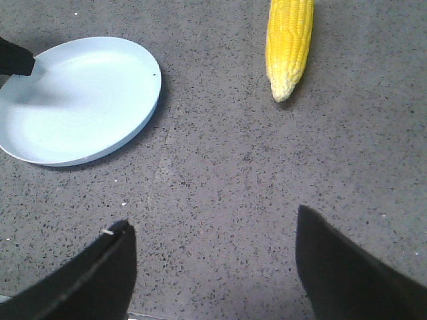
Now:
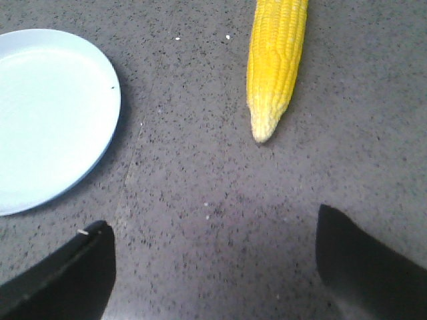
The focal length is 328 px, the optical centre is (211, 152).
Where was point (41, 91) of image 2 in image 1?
[97, 82]
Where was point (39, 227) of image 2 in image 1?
[95, 177]
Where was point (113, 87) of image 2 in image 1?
[154, 74]
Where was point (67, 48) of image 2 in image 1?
[118, 50]
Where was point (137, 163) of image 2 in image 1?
[175, 128]
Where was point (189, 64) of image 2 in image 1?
[216, 56]
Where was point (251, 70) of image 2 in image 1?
[269, 48]
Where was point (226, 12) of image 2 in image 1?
[245, 19]
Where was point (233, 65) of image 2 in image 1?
[253, 54]
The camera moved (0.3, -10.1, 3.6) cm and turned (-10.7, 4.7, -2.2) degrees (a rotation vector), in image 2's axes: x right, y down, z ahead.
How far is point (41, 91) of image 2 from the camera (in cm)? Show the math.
In image 1: (97, 82)
Lens distortion: small
With the camera's turn undone = (97, 82) rotated by (10.7, -4.7, 2.2) degrees = (62, 5)
Disparity in y = 5 − 91 = -86 px
Pixels from centre = 5 − 152 = -147 px
Depth = (focal length × move down − pixels from centre × move ahead) / disparity = (328 × (-10.1) − (-147) × 3.6) / (-86) = (-3312.8 − (-529.2)) / (-86) = -2783.6 / (-86) = 32.4 cm
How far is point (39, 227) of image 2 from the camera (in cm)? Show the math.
In image 1: (95, 177)
Lens distortion: small
With the camera's turn undone = (95, 177) rotated by (10.7, -4.7, 2.2) degrees = (63, 110)
Disparity in y = 110 − 227 = -117 px
Pixels from centre = 110 − 152 = -42 px
Depth = (focal length × move down − pixels from centre × move ahead) / disparity = (328 × (-10.1) − (-42) × 3.6) / (-117) = (-3312.8 − (-151.2)) / (-117) = -3161.6 / (-117) = 27.0 cm
